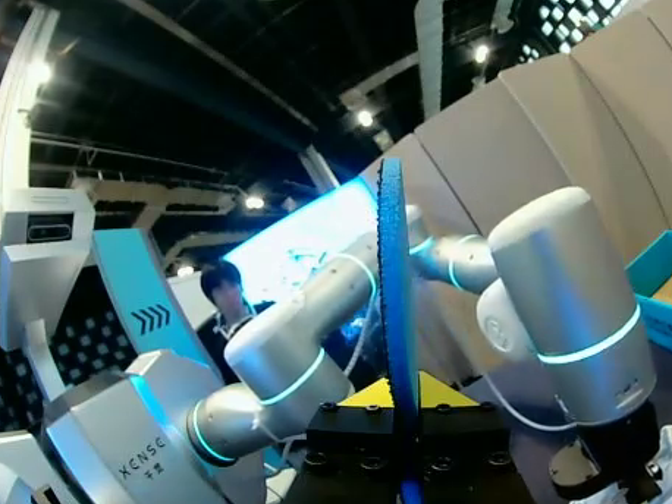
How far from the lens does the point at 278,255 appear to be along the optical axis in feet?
6.217

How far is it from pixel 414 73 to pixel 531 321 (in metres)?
6.075

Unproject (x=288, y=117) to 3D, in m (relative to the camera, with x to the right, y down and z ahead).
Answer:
(-0.946, -2.359, 5.133)

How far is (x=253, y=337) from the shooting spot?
0.384 meters

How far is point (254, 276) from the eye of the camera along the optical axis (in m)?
1.875

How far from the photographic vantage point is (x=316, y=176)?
19.498ft

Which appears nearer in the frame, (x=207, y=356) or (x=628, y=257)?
(x=628, y=257)

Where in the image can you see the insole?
[396,342]

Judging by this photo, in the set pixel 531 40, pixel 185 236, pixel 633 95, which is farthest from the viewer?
pixel 185 236

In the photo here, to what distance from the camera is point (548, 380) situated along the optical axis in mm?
633

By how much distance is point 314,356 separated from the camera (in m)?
0.402

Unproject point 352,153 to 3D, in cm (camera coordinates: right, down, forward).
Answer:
(28.3, -199.3, 603.3)

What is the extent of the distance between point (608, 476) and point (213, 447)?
1.762 ft

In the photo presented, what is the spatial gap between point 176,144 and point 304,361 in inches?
197.19

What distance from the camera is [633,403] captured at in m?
0.127

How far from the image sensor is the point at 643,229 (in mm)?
1327

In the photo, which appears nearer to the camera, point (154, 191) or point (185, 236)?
point (154, 191)

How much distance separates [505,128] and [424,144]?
53.4 centimetres
